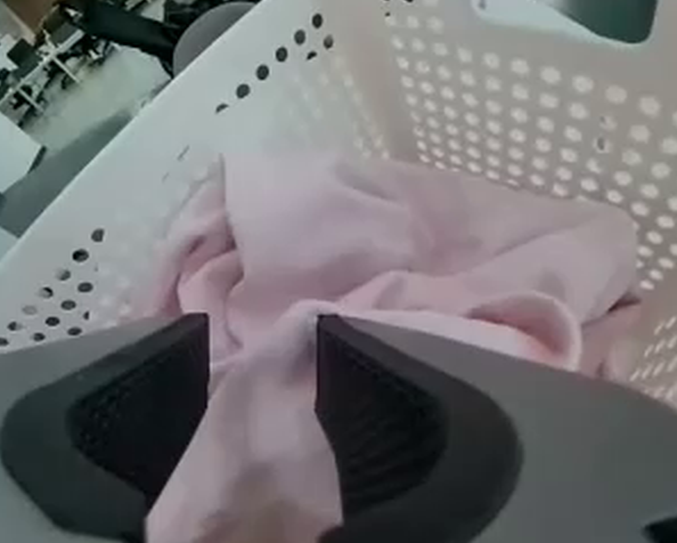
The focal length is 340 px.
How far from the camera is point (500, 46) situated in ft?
0.478

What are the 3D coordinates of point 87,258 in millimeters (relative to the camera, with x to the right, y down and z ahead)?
(-143, 2, 172)

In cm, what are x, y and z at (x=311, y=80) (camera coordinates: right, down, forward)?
(-1.4, -12.0, 19.7)

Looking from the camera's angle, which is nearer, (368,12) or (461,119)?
(368,12)

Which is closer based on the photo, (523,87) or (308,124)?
(523,87)

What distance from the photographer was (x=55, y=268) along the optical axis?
16.1 centimetres

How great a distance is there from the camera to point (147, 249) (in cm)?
19.2

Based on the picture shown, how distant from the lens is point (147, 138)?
15.3 cm

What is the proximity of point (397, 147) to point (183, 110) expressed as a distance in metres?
0.182

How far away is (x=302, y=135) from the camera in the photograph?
218 millimetres

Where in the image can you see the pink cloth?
[413,242]

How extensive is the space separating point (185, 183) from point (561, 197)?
0.769 feet

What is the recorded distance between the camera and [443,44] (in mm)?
166

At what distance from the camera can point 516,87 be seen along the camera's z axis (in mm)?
163

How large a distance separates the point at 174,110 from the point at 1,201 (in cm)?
490.8

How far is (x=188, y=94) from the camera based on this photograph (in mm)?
154

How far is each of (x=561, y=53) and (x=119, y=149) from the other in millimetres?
223
